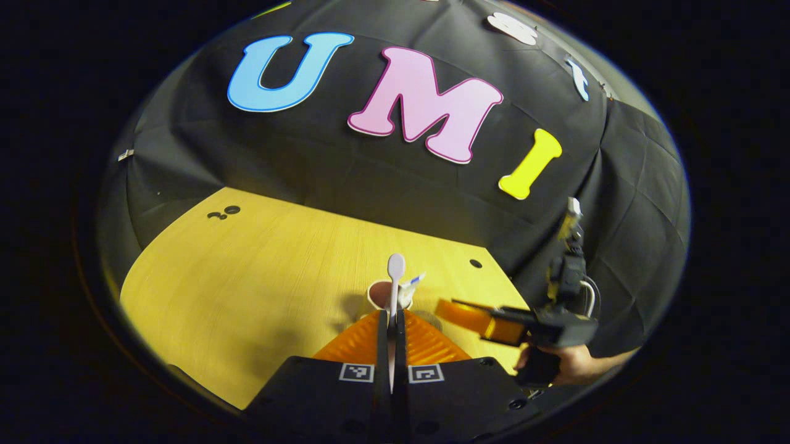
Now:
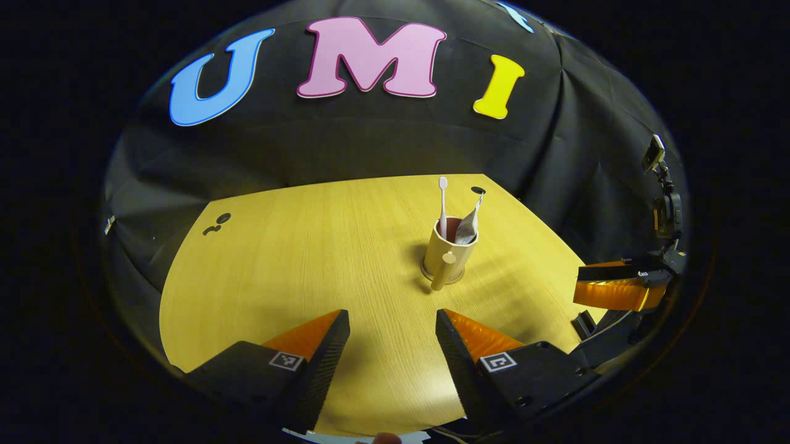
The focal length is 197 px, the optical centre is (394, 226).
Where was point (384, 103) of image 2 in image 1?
[420, 158]
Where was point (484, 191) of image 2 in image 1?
[480, 265]
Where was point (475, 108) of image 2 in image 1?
[500, 184]
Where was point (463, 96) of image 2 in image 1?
[494, 169]
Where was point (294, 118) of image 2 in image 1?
[335, 144]
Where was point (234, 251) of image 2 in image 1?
[230, 248]
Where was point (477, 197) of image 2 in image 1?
[471, 267]
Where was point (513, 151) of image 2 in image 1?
[520, 230]
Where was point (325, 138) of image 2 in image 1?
[355, 174]
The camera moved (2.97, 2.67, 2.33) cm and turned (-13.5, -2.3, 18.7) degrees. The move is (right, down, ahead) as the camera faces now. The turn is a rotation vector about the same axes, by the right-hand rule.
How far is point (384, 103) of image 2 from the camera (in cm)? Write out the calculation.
Match in image 1: (420, 158)
Lens distortion: too large to triangulate
Depth by eye ≈ 41.3 cm
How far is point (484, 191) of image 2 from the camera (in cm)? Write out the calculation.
Match in image 1: (480, 265)
Lens distortion: too large to triangulate
Depth by eye ≈ 63.7 cm
